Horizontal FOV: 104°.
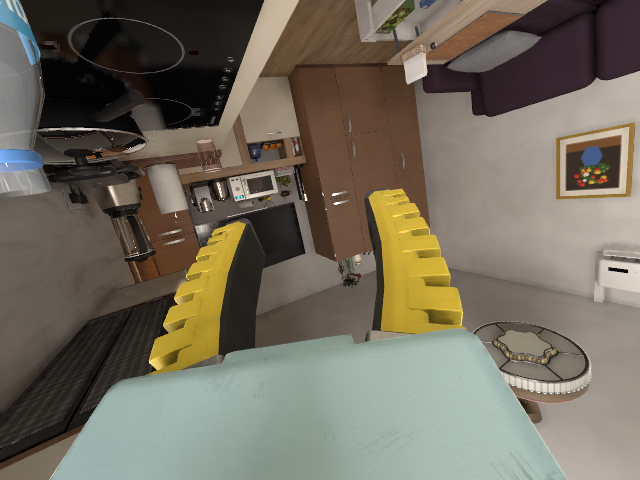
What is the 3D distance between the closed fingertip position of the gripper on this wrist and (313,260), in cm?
330.9

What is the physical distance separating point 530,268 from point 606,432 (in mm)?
1668

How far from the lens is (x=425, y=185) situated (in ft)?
10.700

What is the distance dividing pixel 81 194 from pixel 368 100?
268.4 centimetres

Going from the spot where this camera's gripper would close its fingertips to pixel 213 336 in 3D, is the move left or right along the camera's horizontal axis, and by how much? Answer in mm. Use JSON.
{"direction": "left", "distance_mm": 27}

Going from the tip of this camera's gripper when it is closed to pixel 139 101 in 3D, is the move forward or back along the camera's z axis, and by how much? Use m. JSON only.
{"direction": "forward", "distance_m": 0.295}

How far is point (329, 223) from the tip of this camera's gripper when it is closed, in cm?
263.6

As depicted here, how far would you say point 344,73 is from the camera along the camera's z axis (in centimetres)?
263.4

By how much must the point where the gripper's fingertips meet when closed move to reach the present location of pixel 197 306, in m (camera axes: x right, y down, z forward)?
(-0.037, 0.028, -0.055)

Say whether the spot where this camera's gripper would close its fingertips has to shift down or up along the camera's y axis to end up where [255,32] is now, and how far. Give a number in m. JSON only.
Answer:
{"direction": "up", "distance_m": 0.351}

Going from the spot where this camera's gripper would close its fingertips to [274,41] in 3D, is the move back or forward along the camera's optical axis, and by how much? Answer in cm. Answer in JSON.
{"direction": "forward", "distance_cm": 32.6}

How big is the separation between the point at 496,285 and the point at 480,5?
2.549 metres

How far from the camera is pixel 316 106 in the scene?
255.5 centimetres

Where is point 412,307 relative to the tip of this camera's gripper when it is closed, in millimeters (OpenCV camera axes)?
(29, 23, -75)

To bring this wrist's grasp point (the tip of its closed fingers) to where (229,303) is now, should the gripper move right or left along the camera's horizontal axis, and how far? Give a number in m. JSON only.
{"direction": "left", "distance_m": 0.027}

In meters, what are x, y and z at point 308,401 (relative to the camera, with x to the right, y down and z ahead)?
(-0.002, 0.027, 0.043)

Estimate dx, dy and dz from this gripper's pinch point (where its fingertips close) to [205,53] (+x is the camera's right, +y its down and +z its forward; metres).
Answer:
(-0.200, -0.329, 0.309)

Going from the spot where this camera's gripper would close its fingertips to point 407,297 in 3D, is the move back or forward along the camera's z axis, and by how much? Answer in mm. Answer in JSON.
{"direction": "back", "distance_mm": 71}

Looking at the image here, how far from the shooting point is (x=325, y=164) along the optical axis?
266.8 centimetres

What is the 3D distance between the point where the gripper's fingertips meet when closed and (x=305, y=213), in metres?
3.193
